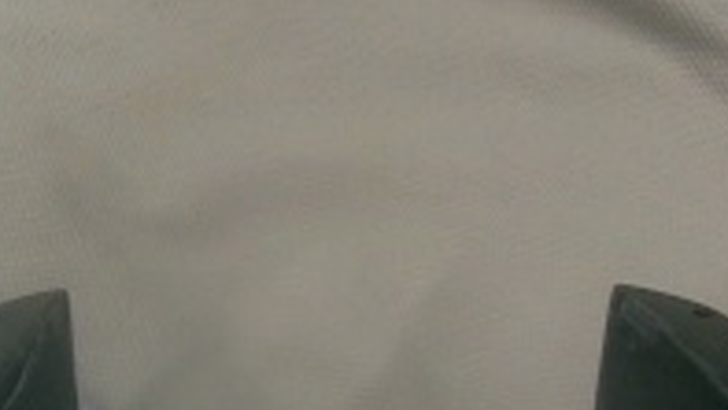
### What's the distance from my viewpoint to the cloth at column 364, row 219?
14.9 cm

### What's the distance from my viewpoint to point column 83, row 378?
12.4 cm

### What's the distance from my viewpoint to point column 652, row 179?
16.3 cm

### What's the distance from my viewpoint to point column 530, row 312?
14.3 cm

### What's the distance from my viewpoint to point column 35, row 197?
14.3 cm

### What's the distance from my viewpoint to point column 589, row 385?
13.6 cm

